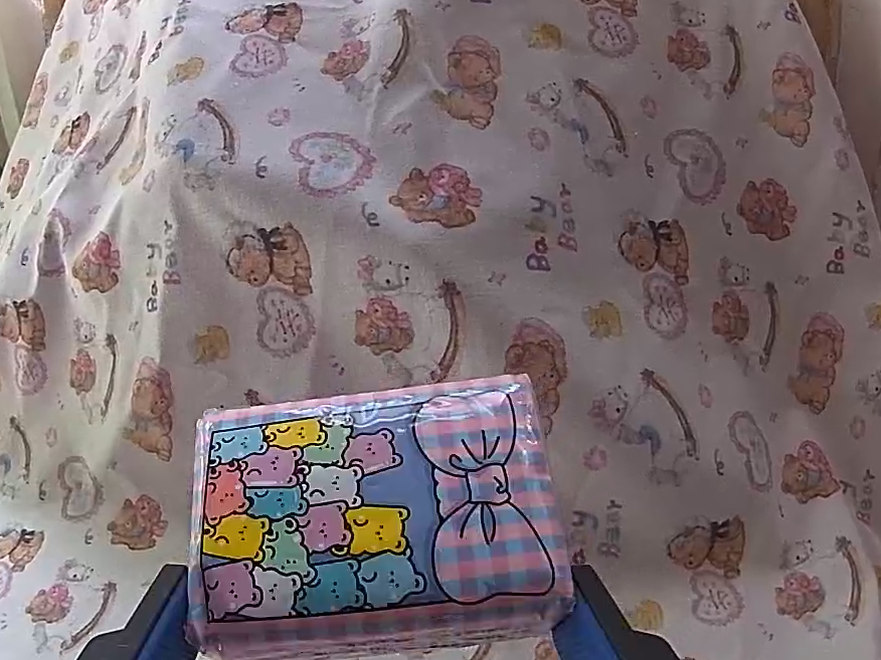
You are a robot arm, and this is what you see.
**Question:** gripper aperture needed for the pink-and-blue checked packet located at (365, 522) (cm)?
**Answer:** 6.9 cm

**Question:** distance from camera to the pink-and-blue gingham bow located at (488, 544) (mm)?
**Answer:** 107 mm

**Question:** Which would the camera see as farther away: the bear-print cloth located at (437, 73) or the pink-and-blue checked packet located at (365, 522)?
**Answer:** The bear-print cloth

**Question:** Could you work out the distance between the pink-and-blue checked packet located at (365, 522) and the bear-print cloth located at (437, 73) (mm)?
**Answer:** 203 mm

